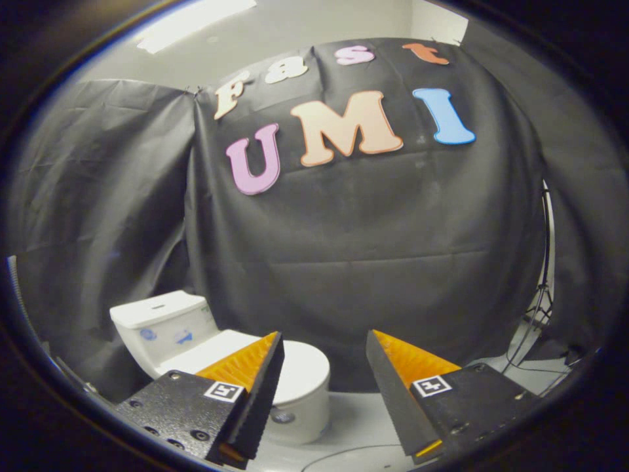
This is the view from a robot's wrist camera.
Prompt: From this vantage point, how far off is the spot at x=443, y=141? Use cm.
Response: 56.6 cm.

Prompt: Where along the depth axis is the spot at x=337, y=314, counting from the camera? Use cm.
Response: 70.9 cm.

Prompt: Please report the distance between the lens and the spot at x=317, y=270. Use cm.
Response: 73.2 cm.

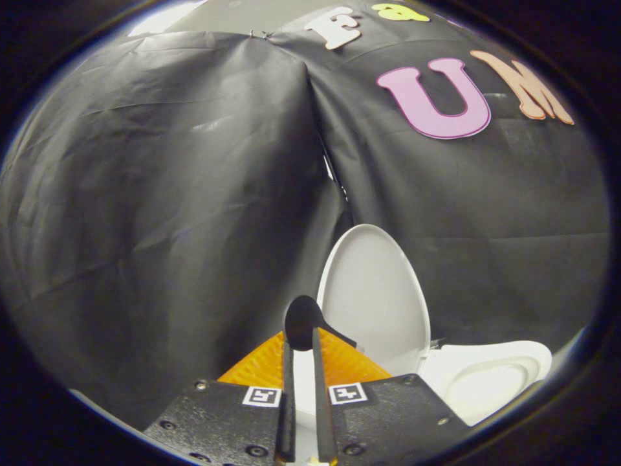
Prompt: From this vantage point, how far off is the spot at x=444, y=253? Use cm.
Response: 52.4 cm.

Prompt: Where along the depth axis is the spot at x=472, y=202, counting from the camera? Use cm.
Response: 43.7 cm.

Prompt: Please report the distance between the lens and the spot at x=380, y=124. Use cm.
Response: 55.2 cm.

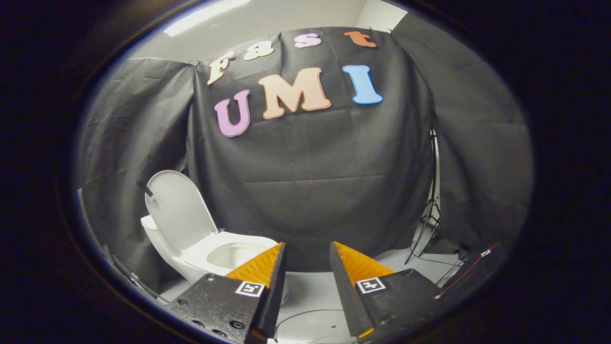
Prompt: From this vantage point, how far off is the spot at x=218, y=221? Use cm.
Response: 90.5 cm.

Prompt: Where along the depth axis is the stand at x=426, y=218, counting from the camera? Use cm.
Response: 80.6 cm.

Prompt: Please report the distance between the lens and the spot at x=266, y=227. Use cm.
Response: 84.5 cm.

